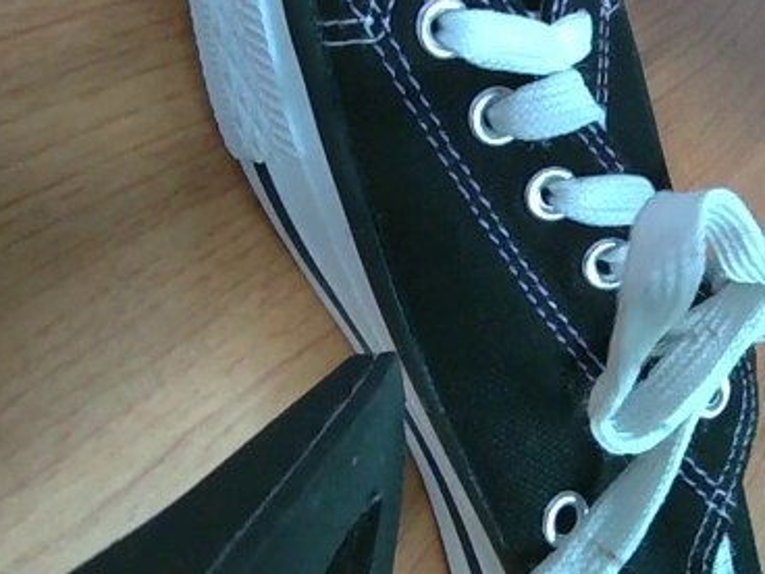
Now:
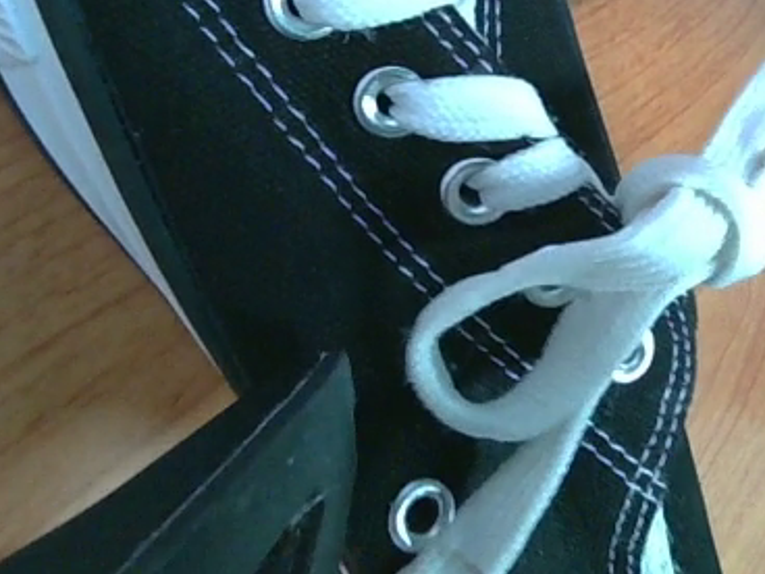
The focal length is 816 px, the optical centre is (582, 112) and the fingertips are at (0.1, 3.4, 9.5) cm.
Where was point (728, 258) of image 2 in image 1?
out of view
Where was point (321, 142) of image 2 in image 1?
[499, 223]
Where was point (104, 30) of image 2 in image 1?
[363, 138]
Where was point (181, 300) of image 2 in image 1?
[397, 342]
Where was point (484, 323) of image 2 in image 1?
[608, 365]
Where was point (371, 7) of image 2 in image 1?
[548, 123]
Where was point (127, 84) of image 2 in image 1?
[376, 178]
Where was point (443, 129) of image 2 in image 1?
[591, 216]
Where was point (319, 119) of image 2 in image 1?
[499, 206]
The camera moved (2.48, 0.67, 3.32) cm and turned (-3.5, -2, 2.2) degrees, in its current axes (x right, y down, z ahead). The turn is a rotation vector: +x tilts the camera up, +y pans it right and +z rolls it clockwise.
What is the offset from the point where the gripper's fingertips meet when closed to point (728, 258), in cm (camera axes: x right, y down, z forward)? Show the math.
In image 1: out of view, so can't triangulate
Estimated depth ≈ 11.7 cm
Right of the camera = (x − centre x) × depth ÷ focal length = (728 − 582) × 11.7 ÷ 816 = 2.1 cm
Down from the camera = (y − centre y) × depth ÷ focal length = (258 − 112) × 11.7 ÷ 816 = 2.1 cm
Offset = (right, down, depth) − fingertips = (2.1, 2.1, 11.7) − (0.1, 3.4, 9.5) = (2.0, -1.3, 2.2) cm
Between the fingers? no
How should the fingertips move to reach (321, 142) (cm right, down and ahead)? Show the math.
In image 1: (499, 223)
Lens distortion: small
Without the rotation = (499, 223) rotated by (3.5, 2, -2.2) degrees = (531, 175)
Parallax in x = 531 − 321 = 210 px
Pixels from centre = 531 − 582 = -51 px
Depth = (focal length × move right − pixels from centre × move ahead) ÷ parallax = (816 × 2.48 − (-51) × 3.32) ÷ 210 = (2023.68 − (-169.32)) ÷ 210 = 2193 ÷ 210 = 10.4 cm
Right of the camera = (x − centre x) × depth ÷ focal length = (321 − 582) × 10.4 ÷ 816 = -3.3 cm
Down from the camera = (y − centre y) × depth ÷ focal length = (142 − 112) × 10.4 ÷ 816 = 0.4 cm
Offset = (right, down, depth) − fingertips = (-3.3, 0.4, 10.4) − (0.1, 3.4, 9.5) = (-3.4, -3.0, 0.9) cm
Between the fingers? no
